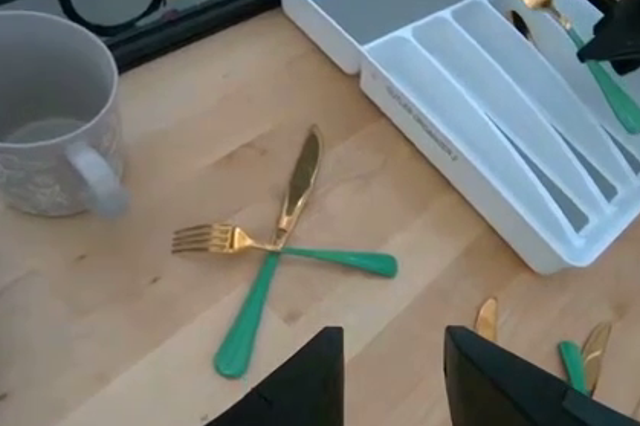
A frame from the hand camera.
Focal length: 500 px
In image coordinates where x increases rightward, what sign, positive or negative, does the horizontal displacement from the knife at (231, 359) to the mug at (14, 78) have?
Negative

Wedging a spacer between the mug at (14, 78) and the knife at (231, 359), should it be placed just right or left of the knife at (231, 359) in the image?
Left

Which of the knife at (231, 359) or the mug at (14, 78) sits with a smaller gap to the image's upper border?
The mug

